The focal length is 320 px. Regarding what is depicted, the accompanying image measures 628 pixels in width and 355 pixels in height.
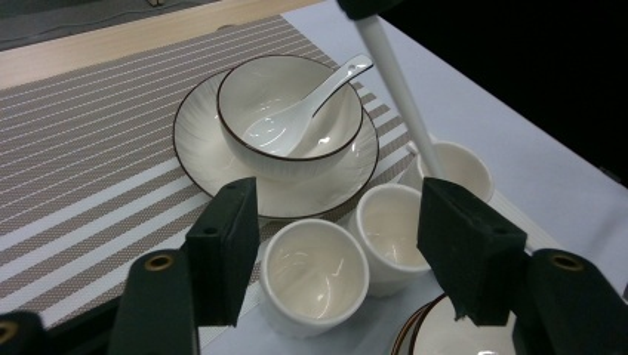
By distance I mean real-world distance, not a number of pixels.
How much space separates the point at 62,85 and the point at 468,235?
0.384 m

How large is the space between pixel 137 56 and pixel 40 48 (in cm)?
12.2

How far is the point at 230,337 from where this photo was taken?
21.6cm

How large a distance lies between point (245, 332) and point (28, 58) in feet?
1.265

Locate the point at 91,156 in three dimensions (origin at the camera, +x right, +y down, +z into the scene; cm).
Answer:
(-19.2, -1.9, 27.4)

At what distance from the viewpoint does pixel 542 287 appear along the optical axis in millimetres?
59

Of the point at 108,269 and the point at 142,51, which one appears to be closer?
the point at 108,269

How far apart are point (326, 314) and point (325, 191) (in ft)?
0.333

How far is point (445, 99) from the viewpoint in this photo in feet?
1.351

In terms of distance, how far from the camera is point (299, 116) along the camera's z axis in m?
0.274

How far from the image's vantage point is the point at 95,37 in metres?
0.395

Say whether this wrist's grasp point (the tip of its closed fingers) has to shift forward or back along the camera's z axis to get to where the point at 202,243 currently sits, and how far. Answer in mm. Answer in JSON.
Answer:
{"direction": "back", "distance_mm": 44}

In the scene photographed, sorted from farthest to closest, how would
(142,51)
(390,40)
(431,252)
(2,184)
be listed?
1. (390,40)
2. (142,51)
3. (2,184)
4. (431,252)

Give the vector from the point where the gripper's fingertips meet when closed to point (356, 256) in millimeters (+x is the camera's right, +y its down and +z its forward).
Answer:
(16, 41, 83)

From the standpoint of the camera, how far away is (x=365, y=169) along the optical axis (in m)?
0.288

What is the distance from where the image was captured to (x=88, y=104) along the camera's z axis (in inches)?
11.99

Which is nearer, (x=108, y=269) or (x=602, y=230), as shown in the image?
(x=108, y=269)

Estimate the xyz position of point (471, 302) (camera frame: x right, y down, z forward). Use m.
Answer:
(0.036, 0.029, 0.073)

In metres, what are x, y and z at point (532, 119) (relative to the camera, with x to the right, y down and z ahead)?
(0.347, -0.093, 0.507)

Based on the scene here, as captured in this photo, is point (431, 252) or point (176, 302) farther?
point (431, 252)

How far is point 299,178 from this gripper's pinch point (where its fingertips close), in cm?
13.1

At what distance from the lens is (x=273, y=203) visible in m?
0.270

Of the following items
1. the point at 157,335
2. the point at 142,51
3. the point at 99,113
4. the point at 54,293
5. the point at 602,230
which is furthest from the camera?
the point at 142,51

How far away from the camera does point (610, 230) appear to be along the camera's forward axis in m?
0.336

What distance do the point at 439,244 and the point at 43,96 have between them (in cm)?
37.1

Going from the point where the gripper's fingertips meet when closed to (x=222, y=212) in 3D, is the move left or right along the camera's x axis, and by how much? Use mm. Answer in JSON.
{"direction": "left", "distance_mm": 32}

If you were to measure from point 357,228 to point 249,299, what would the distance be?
0.097 meters
